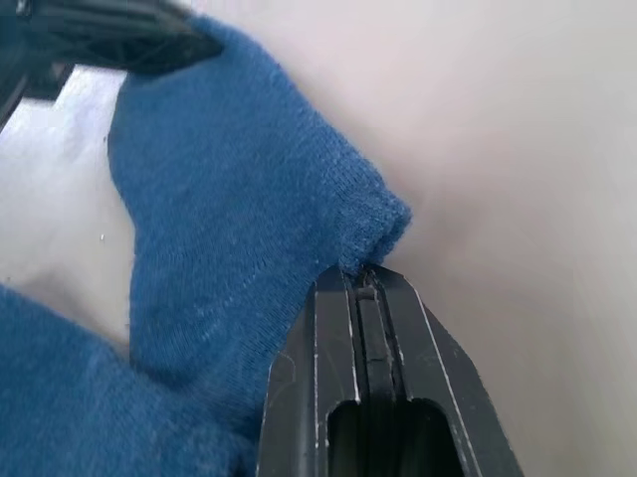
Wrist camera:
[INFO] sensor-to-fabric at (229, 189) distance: 121 mm
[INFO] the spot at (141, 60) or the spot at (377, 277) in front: the spot at (377, 277)
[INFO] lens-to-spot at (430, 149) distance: 103 mm
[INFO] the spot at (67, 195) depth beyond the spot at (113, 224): 27 mm
